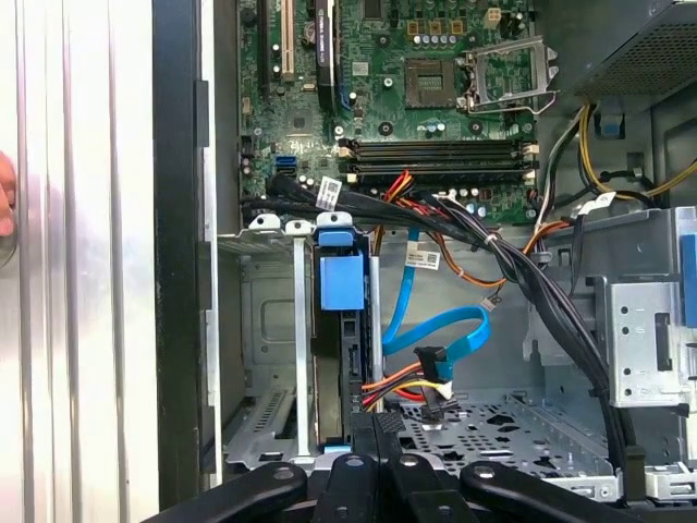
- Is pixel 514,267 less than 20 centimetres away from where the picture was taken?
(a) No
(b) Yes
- a
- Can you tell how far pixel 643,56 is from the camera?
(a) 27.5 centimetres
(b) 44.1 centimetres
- a
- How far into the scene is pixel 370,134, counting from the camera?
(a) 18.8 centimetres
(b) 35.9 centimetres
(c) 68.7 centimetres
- b
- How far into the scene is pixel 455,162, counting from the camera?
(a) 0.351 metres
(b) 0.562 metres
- a
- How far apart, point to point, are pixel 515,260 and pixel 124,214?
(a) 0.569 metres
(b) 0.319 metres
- b
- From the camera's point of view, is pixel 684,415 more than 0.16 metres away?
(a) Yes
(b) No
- a
